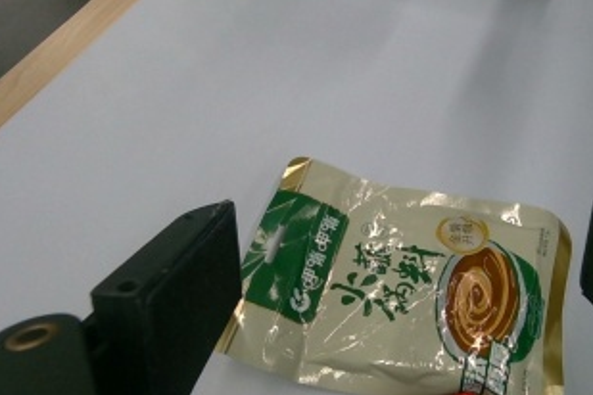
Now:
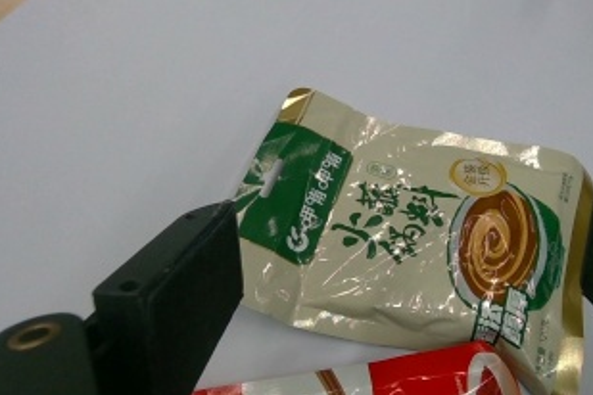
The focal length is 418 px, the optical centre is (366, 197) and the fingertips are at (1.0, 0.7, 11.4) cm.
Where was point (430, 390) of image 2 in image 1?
out of view
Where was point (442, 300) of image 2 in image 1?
[432, 354]
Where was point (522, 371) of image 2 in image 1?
out of view
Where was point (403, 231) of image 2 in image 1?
[396, 288]
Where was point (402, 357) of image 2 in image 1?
out of view
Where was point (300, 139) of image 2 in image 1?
[300, 205]
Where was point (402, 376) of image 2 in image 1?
out of view
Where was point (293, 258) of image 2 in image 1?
[297, 318]
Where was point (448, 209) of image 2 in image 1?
[435, 268]
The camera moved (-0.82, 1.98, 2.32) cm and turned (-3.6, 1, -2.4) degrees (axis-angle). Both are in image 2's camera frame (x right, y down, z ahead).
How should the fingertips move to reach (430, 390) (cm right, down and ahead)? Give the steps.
Same point in image 1: out of view, so can't triangulate
Depth by eye ≈ 17.2 cm
Right of the camera = (x - centre x) × depth / focal length = (430 - 366) × 17.2 / 418 = 2.6 cm
Down from the camera = (y - centre y) × depth / focal length = (390 - 197) × 17.2 / 418 = 7.9 cm
From the fingertips = (right, down, depth) - fingertips = (2.6, 7.9, 17.2) - (1.0, 0.7, 11.4) = (1.6, 7.2, 5.8) cm
If I closed now, would that point be between the fingertips? no
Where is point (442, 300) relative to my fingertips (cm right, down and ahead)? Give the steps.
Same point in image 1: (432, 354)
Lens distortion: small
Corrected for the turn = (432, 354) rotated by (3.6, -1, 2.4) degrees = (417, 327)
Parallax in y = 327 - 300 = 27 px
Pixels from centre = 327 - 197 = 130 px
Depth = (focal length × move down - pixels from centre × move ahead) / parallax = (418 × 1.98 - 130 × 2.32) / 27 = (827.64 - 301.6) / 27 = 526.04 / 27 = 19.5 cm
Right of the camera = (x - centre x) × depth / focal length = (442 - 366) × 19.5 / 418 = 3.5 cm
Down from the camera = (y - centre y) × depth / focal length = (300 - 197) × 19.5 / 418 = 4.8 cm
From the fingertips = (right, down, depth) - fingertips = (3.5, 4.8, 19.5) - (1.0, 0.7, 11.4) = (2.5, 4.1, 8.1) cm
If I closed now, would that point be between the fingertips? no
